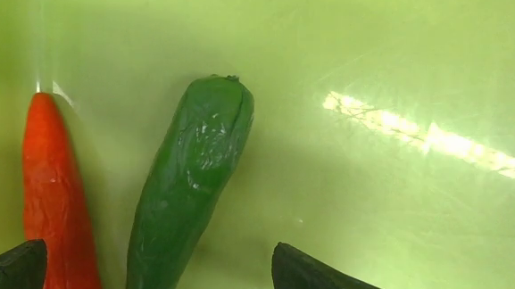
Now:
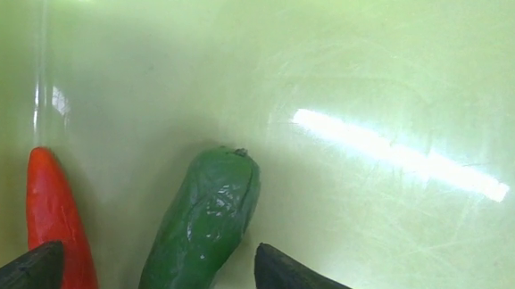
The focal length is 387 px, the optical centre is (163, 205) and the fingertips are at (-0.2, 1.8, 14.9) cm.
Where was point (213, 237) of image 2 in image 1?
[204, 164]
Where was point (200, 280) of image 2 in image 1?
[192, 209]
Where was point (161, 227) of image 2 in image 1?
[154, 159]
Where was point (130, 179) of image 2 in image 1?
[128, 126]
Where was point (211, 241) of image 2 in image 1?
[203, 167]
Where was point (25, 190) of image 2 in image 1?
[22, 142]
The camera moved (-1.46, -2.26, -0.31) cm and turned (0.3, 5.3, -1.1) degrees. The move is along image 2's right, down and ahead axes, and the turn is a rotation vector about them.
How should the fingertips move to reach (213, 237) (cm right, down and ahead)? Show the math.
Same point in image 1: (204, 164)
Lens distortion: small
With the camera's turn undone = (204, 164) rotated by (-0.3, -5.3, 1.1) degrees = (169, 167)
Parallax in y = 167 - 237 = -70 px
Pixels from centre = 167 - 205 = -38 px
Depth = (focal length * move down - pixels from centre * move ahead) / parallax = (387 * (-2.26) - (-38) * (-0.31)) / (-70) = (-874.62 - 11.78) / (-70) = -886.4 / (-70) = 12.7 cm
Right of the camera = (x - centre x) * depth / focal length = (213 - 163) * 12.7 / 387 = 1.6 cm
Down from the camera = (y - centre y) * depth / focal length = (237 - 205) * 12.7 / 387 = 1.1 cm
Offset = (right, down, depth) - fingertips = (1.6, 1.1, 12.7) - (-0.2, 1.8, 14.9) = (1.8, -0.7, -2.2) cm
Between the fingers? no
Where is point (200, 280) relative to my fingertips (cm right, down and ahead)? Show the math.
Same point in image 1: (192, 209)
Lens distortion: small
With the camera's turn undone = (192, 209) rotated by (-0.3, -5.3, 1.1) degrees = (156, 211)
Parallax in y = 211 - 280 = -69 px
Pixels from centre = 211 - 205 = 6 px
Depth = (focal length * move down - pixels from centre * move ahead) / parallax = (387 * (-2.26) - 6 * (-0.31)) / (-69) = (-874.62 - (-1.86)) / (-69) = -872.76 / (-69) = 12.6 cm
Right of the camera = (x - centre x) * depth / focal length = (200 - 163) * 12.6 / 387 = 1.2 cm
Down from the camera = (y - centre y) * depth / focal length = (280 - 205) * 12.6 / 387 = 2.4 cm
Offset = (right, down, depth) - fingertips = (1.2, 2.4, 12.6) - (-0.2, 1.8, 14.9) = (1.4, 0.6, -2.3) cm
Between the fingers? maybe
